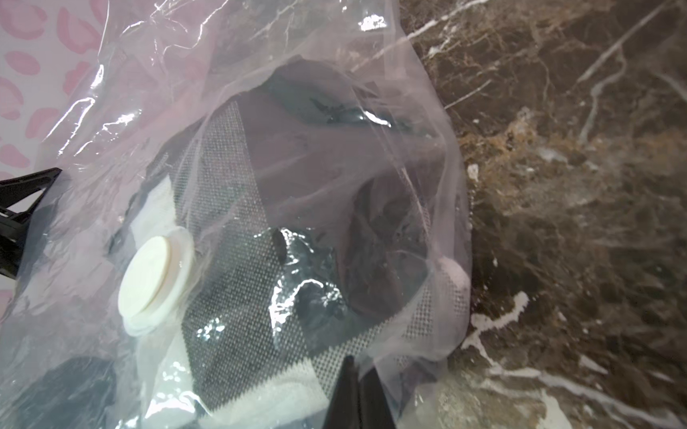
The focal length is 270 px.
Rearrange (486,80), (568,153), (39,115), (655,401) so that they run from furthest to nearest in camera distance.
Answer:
(39,115) > (486,80) > (568,153) > (655,401)

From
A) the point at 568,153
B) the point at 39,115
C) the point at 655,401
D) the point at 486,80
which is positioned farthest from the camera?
the point at 39,115

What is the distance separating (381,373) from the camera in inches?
5.80

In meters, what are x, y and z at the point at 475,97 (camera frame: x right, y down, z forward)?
(0.093, -0.076, 0.186)

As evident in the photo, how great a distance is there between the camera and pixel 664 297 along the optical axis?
0.11 metres

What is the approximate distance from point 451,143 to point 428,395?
15.8 cm

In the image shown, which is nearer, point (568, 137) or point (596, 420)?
point (596, 420)

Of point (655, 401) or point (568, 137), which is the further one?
point (568, 137)

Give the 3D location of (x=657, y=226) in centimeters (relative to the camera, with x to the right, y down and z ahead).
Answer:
(14.3, 0.5, 11.6)

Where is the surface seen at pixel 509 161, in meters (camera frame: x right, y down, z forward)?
(0.104, -0.031, 0.163)

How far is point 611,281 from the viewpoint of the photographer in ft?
0.40

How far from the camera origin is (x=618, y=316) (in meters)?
0.12

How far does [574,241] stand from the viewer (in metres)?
0.14

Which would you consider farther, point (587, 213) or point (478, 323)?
point (478, 323)

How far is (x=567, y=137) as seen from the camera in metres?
0.14

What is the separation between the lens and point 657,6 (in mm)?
130

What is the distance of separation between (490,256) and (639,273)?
6.3cm

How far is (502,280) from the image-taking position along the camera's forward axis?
0.15 m

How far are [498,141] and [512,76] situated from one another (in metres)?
0.04

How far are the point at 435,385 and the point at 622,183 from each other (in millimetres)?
145

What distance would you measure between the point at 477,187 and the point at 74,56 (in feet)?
2.37

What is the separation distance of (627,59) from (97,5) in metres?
0.77

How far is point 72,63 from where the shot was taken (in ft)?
1.70
